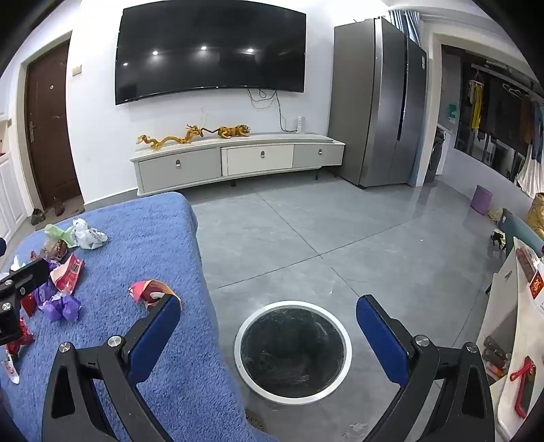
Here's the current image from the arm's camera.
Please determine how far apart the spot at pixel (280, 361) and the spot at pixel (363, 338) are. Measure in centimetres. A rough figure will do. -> approx. 36cm
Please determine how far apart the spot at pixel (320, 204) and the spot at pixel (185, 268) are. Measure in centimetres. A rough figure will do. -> approx. 138cm
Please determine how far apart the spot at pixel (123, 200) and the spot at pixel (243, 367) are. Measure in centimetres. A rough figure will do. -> approx. 171cm
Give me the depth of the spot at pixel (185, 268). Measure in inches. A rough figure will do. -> approx. 11in
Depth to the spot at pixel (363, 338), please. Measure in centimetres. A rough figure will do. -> approx. 66cm
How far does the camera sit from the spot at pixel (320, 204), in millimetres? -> approx. 1531mm
